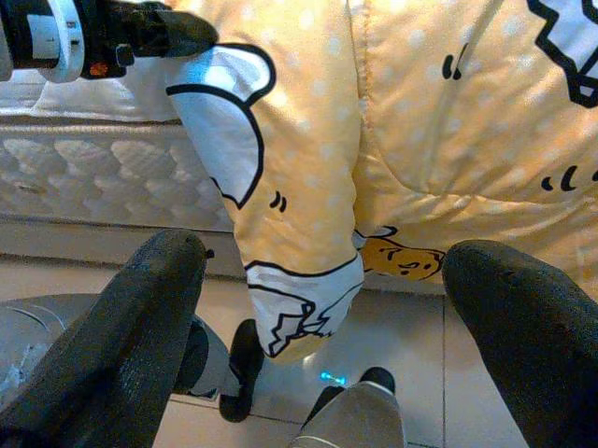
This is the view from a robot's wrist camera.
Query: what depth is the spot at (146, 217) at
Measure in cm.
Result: Roughly 52.8 cm from the viewpoint.
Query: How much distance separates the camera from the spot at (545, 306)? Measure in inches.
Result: Its depth is about 2.7 in.
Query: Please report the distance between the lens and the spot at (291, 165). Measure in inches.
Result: 11.9 in.
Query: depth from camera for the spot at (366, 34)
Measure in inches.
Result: Estimated at 9.8 in.
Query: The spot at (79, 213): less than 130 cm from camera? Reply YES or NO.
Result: YES
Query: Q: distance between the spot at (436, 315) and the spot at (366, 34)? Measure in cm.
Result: Roughly 57.4 cm.
